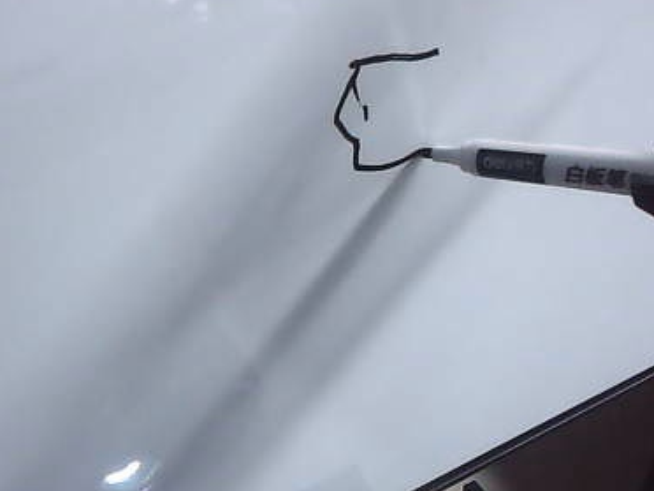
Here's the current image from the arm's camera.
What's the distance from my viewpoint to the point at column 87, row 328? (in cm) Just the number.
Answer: 30
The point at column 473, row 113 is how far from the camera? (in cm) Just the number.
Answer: 34
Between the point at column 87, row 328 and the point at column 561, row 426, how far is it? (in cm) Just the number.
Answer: 38
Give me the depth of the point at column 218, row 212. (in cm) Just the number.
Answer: 30
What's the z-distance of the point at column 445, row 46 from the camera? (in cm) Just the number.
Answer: 31
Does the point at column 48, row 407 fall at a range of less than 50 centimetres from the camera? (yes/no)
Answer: yes
